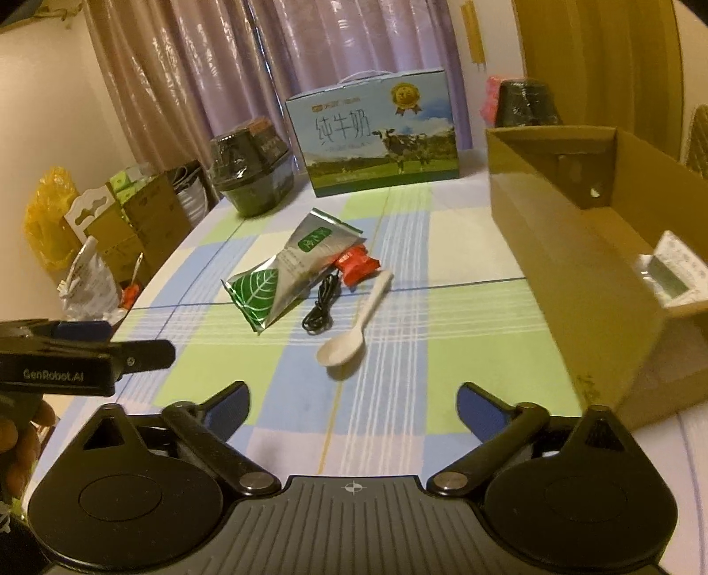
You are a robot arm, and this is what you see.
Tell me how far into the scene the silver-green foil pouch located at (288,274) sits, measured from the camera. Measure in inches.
15.1 in

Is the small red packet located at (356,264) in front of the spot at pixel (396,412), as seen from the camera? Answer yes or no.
no

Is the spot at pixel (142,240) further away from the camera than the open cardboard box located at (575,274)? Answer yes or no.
yes

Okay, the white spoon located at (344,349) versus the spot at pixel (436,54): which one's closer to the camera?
the white spoon located at (344,349)

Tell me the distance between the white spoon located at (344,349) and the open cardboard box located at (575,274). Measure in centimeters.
21.1 cm

